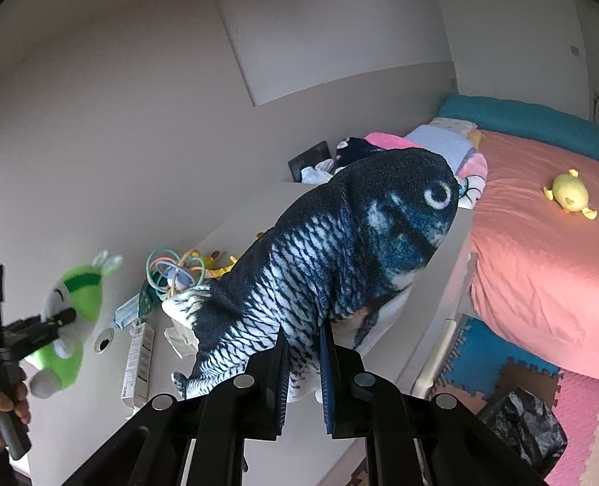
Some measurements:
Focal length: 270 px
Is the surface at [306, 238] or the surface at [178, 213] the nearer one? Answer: Looks like the surface at [306, 238].
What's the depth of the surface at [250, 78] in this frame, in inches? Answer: I'd say 22.3 inches.
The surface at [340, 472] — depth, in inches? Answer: The camera is 7.5 inches from the surface at [340, 472].
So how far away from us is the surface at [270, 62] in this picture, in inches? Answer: It's roughly 23.3 inches from the lens.
